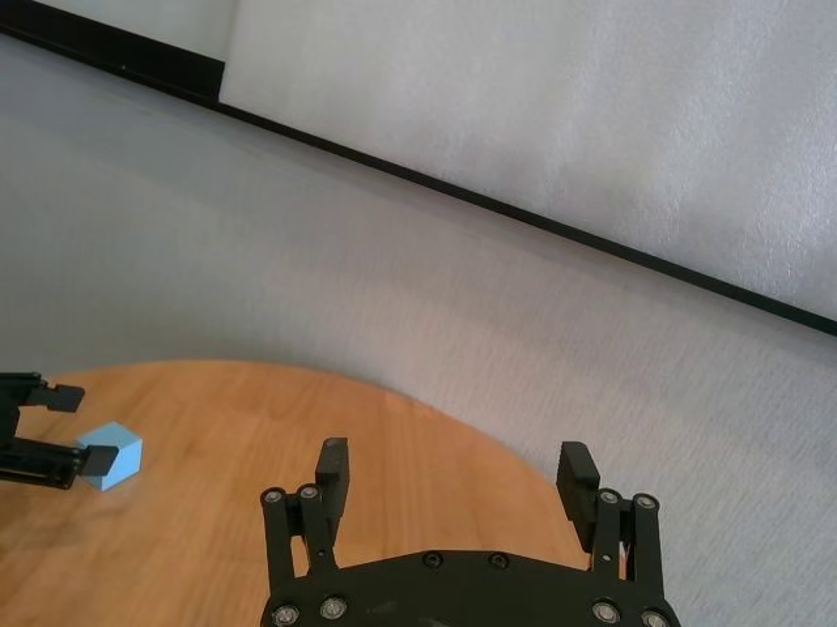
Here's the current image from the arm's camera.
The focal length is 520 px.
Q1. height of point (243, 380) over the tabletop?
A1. ~0.0 centimeters

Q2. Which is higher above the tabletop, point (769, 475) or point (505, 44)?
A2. point (505, 44)

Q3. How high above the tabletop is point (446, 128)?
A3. ~29.7 centimeters

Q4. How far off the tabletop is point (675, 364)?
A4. ~15.9 centimeters

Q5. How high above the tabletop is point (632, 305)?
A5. ~19.7 centimeters

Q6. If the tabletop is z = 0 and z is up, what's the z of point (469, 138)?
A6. ~29.5 centimeters

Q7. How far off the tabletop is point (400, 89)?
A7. ~32.0 centimeters

